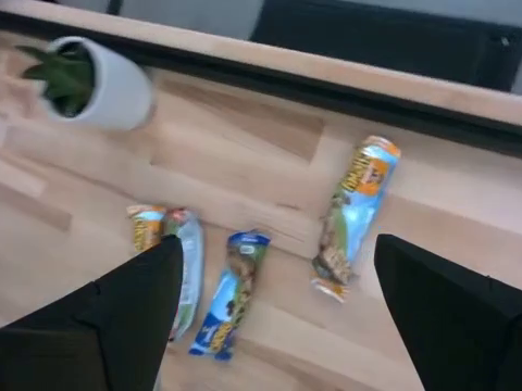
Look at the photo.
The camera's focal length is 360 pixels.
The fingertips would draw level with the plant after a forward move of 0.22 metres.
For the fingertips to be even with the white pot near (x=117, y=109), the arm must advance 0.24 metres.
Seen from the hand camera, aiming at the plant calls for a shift up.
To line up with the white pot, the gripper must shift left.
